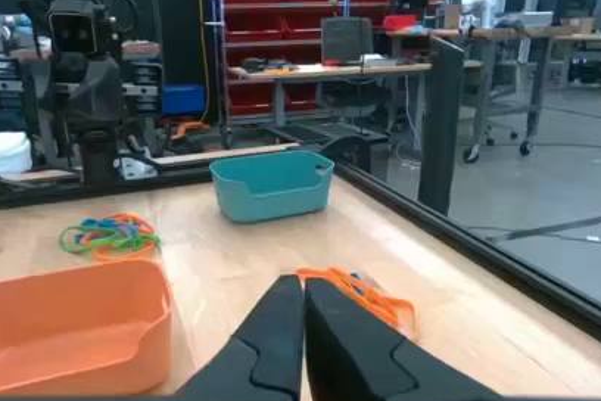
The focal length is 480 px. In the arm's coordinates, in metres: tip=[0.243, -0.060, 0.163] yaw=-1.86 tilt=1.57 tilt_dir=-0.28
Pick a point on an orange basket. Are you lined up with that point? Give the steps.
Orange basket: pixel (61, 333)
Where the gripper would land if lowered straight down: below the image
Error right in the image ≈ -0.180 m
Error up in the image ≈ 0.228 m
Image right, in the arm's axes = (cos(yaw), sin(yaw)) = (cos(-1.86), sin(-1.86)) = (-0.285, -0.958)
Image up, in the arm's axes = (-sin(yaw), cos(yaw)) = (0.958, -0.285)
Move = error right × image right + error up × image up = -0.180 × (-0.285, -0.958) + 0.228 × (0.958, -0.285) = (0.270, 0.107) m
Target = tip + move = (0.243, -0.060) + (0.270, 0.107) = (0.513, 0.047) m
Length of the move = √(0.270² + 0.107²) = 0.290 m
Lined up (within 0.02 m)? 0.290 ≥ 0.02, so no
